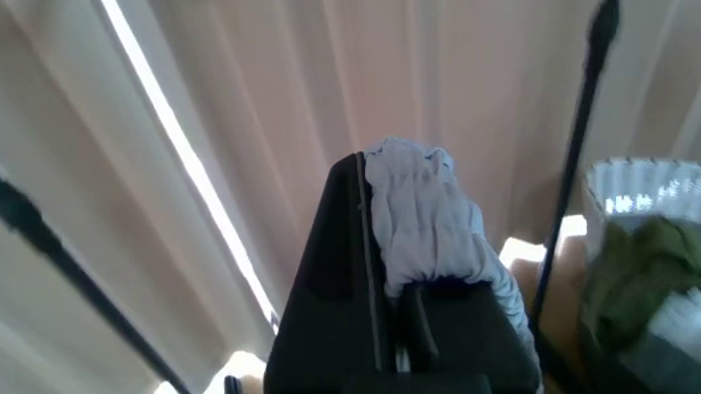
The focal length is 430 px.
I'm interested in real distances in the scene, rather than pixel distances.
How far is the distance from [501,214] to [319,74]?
0.643 metres

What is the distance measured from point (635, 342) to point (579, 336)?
34.3cm

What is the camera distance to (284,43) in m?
0.593

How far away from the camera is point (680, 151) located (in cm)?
121.7

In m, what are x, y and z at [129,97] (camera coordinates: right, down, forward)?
(-0.296, -0.133, 0.564)

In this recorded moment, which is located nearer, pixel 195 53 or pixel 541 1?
pixel 195 53

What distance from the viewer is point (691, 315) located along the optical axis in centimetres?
65.6

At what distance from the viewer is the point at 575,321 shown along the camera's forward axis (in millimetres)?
1079

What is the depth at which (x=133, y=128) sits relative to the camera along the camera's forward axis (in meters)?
0.604

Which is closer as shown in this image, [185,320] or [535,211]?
[185,320]

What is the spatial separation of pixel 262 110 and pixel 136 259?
0.367 meters

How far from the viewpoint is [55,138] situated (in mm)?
596

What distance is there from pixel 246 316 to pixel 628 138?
102.7 centimetres

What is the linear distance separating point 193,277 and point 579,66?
35.27 inches

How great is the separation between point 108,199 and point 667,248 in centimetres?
85.1

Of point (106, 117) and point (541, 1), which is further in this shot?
point (541, 1)

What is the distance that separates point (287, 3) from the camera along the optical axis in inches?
21.91

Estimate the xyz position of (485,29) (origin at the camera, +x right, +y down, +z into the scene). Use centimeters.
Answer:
(23.2, -29.1, 74.3)

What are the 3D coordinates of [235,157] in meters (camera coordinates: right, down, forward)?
(-0.189, -0.066, 0.700)

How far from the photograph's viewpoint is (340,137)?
0.777 metres

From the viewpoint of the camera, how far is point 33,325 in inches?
30.48

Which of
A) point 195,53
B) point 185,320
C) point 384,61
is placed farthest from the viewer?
point 185,320

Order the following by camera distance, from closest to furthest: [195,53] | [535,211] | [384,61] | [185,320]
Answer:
[195,53], [384,61], [185,320], [535,211]
